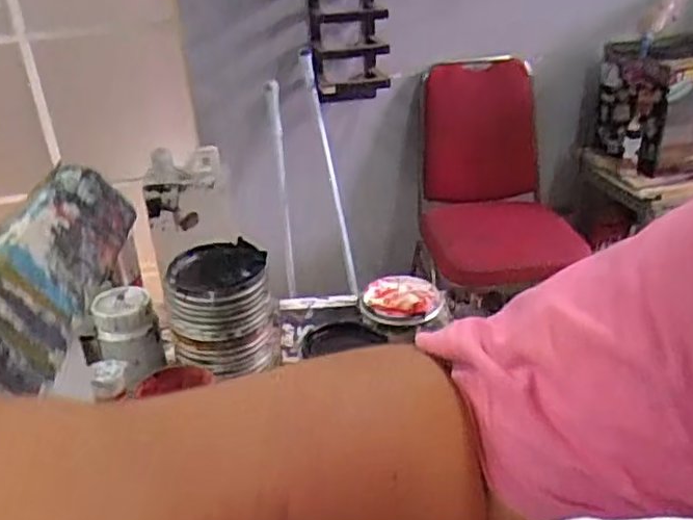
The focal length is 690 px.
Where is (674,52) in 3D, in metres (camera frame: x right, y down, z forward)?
(1.150, -0.726, 2.462)

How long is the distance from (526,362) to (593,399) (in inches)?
1.16

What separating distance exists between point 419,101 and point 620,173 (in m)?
0.65

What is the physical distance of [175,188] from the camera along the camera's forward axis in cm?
75.4

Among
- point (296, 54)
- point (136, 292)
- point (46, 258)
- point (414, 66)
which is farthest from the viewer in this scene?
point (414, 66)

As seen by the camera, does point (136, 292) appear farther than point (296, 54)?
No

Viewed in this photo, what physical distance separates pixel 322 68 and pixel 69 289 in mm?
1727

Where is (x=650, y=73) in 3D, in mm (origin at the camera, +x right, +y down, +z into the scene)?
(1004, -615, 2316)

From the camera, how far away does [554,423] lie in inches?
10.74

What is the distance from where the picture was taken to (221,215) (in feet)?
2.54

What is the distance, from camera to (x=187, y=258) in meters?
0.73

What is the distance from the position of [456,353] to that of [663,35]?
7.807 feet

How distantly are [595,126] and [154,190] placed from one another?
187.9 centimetres

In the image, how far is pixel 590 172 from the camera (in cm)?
228.5

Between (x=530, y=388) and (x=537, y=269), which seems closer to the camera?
(x=530, y=388)

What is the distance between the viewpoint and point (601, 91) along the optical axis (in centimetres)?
231.1

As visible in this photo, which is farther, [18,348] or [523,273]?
[523,273]

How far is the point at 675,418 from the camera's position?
0.26 metres

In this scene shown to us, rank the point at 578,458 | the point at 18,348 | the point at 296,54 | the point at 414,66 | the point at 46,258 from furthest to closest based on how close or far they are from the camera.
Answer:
the point at 414,66
the point at 296,54
the point at 578,458
the point at 46,258
the point at 18,348

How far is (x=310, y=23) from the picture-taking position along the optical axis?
174.6 centimetres

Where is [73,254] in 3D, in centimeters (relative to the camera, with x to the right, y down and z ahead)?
(-10.2, -0.2, 25.8)

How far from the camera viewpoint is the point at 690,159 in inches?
83.55

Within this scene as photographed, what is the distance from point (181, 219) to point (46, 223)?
0.52m
